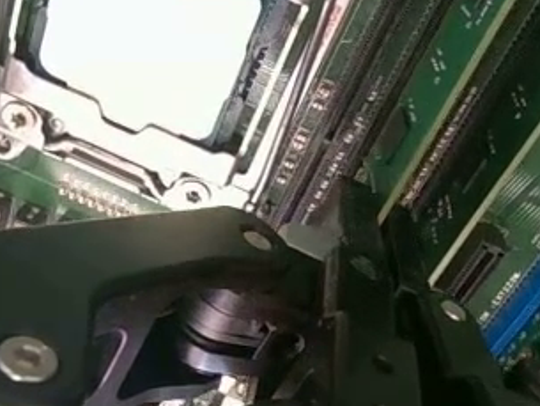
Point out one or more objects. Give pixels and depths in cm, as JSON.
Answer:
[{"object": "silver processor socket", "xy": [163, 11], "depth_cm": 15.7}]

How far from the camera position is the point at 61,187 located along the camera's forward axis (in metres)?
0.191

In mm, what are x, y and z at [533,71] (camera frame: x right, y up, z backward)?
(54, 27, -142)

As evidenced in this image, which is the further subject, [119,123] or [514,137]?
[119,123]

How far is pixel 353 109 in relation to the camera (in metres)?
0.166

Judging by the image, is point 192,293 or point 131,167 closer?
point 192,293

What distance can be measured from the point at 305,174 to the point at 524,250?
0.199 feet

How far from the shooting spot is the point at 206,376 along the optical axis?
11.2 cm

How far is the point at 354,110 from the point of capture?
0.166m

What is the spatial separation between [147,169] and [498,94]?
0.086 meters

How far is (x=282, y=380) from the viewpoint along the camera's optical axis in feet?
0.378

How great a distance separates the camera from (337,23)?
0.157m

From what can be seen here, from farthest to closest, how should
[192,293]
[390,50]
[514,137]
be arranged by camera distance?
[390,50], [514,137], [192,293]

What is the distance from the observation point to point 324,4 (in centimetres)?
15.4

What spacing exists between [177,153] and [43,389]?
10.7 cm

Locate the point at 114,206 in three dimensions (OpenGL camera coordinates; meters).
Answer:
(-0.042, -0.001, -0.192)

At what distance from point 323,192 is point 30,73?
0.245 ft

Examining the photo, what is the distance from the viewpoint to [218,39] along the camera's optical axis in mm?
158
